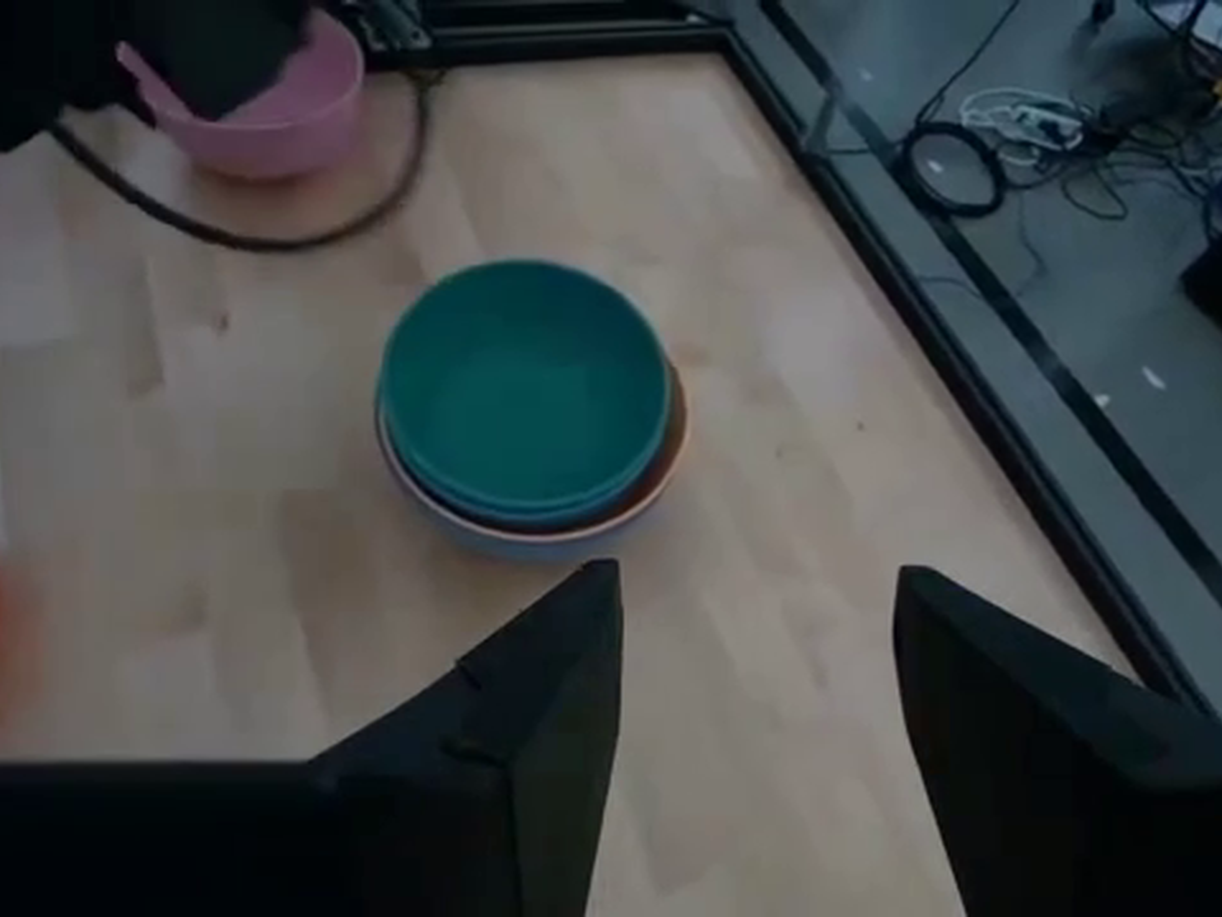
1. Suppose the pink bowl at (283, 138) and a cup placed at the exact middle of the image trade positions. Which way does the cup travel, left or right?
left
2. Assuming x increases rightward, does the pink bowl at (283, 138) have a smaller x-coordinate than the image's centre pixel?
yes
